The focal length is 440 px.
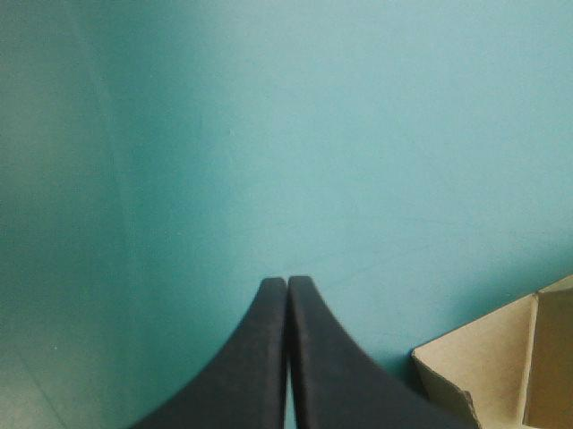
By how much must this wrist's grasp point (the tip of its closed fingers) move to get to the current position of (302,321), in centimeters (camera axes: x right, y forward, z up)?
(0.2, -2.9, 0.5)

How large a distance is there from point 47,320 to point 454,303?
0.256 metres

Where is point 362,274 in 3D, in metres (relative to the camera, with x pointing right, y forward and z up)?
(0.053, 0.297, -0.055)

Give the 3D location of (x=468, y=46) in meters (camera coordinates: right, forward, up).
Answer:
(0.151, 0.364, 0.119)

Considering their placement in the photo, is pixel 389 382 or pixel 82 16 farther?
pixel 82 16

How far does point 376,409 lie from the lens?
0.062 meters

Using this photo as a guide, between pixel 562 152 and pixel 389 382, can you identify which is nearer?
pixel 389 382

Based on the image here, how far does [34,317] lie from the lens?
26.1cm

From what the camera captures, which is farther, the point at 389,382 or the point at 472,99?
the point at 472,99

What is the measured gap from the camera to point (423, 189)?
1.056 feet

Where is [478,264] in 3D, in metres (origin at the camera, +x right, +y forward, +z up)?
(0.137, 0.312, -0.050)

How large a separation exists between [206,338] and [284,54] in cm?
20.9

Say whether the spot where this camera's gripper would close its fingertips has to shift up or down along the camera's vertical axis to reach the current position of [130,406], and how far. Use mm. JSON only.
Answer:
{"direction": "down", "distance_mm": 91}

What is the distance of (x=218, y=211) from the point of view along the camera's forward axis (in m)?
0.294

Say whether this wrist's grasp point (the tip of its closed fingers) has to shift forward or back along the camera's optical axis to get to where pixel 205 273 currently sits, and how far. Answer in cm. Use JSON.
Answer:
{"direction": "forward", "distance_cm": 16.2}

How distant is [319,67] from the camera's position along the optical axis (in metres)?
0.336

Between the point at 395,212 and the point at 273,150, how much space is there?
97mm

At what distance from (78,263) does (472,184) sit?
0.901 feet

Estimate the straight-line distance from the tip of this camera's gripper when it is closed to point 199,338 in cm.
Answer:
17.0

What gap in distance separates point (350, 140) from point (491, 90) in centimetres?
12.7

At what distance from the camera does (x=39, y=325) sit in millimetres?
260

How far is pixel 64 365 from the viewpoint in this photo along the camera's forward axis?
25.7 centimetres

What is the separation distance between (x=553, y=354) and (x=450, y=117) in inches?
6.94

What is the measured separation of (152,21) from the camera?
0.322m

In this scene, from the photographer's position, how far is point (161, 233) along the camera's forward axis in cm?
28.4
